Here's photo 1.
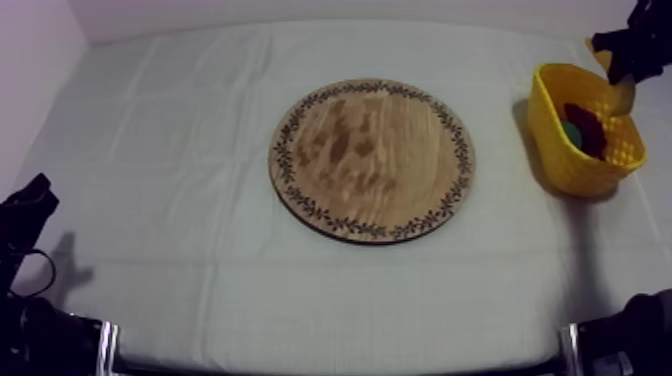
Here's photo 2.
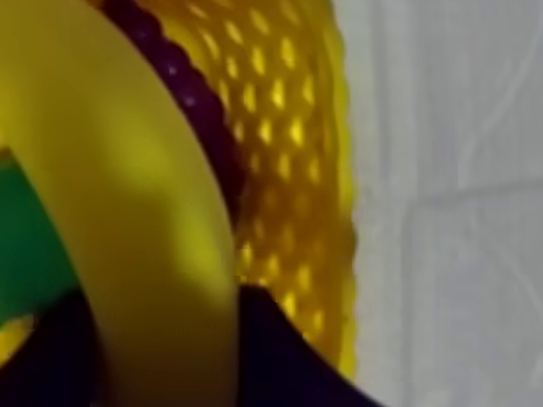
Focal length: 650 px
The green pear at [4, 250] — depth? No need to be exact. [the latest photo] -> Around 0.22 m
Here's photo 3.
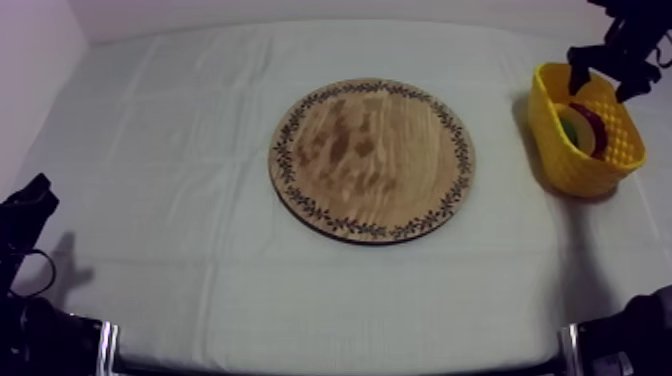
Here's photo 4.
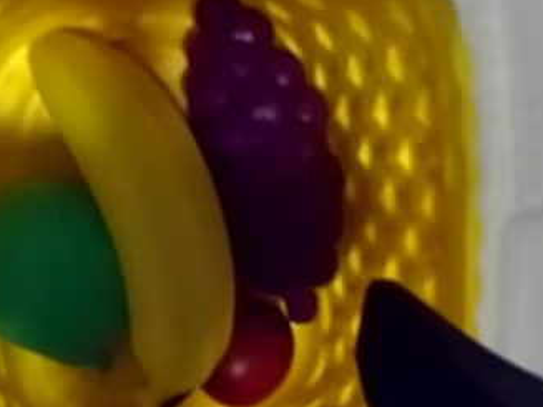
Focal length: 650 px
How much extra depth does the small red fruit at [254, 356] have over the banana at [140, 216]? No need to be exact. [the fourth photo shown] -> Around 0.04 m
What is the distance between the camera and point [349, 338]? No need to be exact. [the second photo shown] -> Around 0.24 m
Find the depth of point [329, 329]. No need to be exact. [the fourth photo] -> Around 0.26 m
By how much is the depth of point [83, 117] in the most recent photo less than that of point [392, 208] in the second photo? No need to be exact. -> 0.14 m
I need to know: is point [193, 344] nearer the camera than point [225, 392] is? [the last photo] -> Yes
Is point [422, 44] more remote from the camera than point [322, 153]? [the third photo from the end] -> Yes
